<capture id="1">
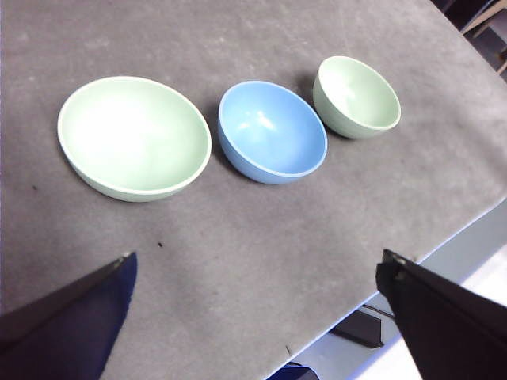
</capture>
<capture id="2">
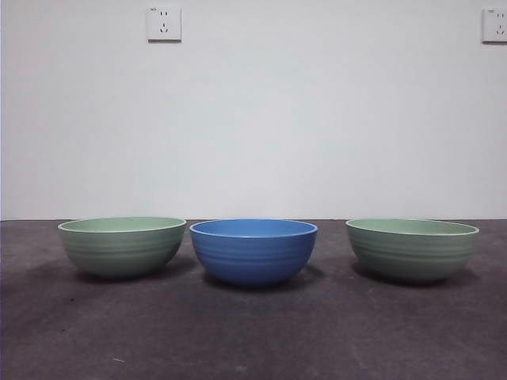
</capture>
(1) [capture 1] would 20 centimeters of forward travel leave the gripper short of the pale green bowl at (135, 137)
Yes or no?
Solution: Yes.
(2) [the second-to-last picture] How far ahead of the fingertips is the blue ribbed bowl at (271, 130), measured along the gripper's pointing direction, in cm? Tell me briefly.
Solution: Around 35.7 centimeters to go.
